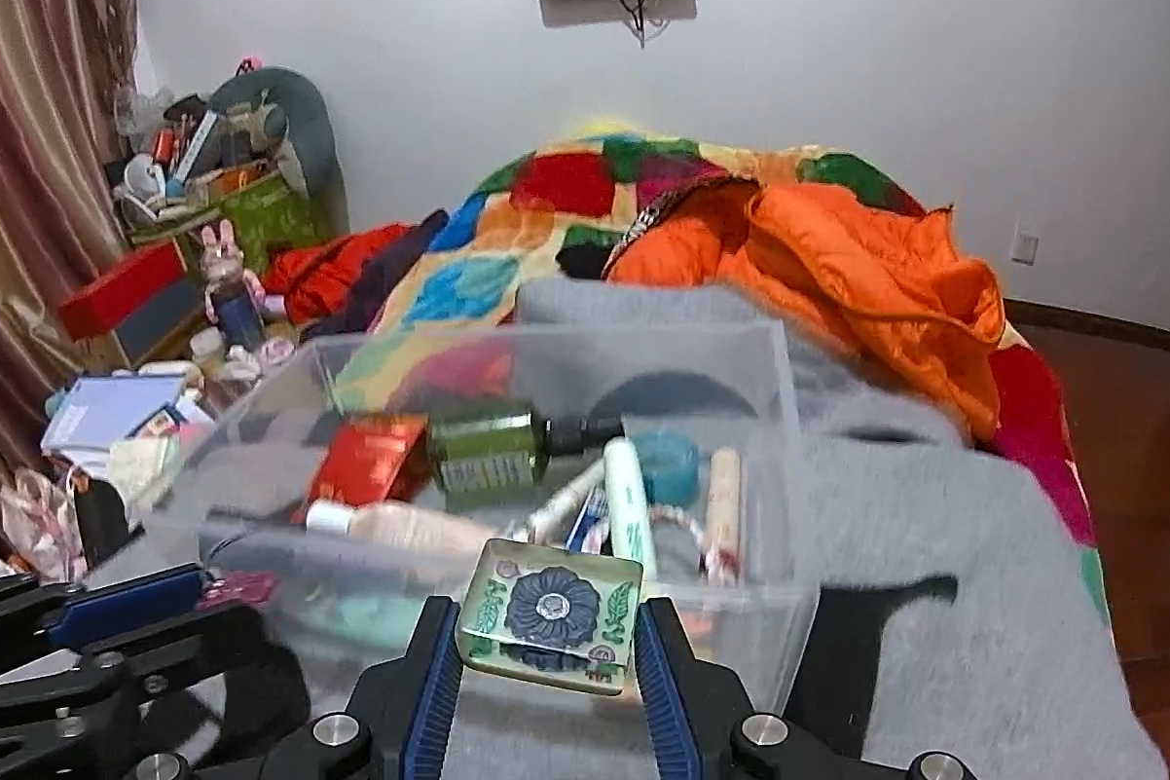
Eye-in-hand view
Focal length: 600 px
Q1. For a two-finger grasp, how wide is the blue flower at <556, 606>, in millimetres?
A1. 19 millimetres

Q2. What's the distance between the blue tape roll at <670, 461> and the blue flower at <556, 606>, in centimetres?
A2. 16.0 centimetres

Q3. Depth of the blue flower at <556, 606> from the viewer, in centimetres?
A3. 12.1 centimetres

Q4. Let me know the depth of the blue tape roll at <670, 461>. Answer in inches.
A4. 10.6 inches

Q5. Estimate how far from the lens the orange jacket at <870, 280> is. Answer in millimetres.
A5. 405 millimetres

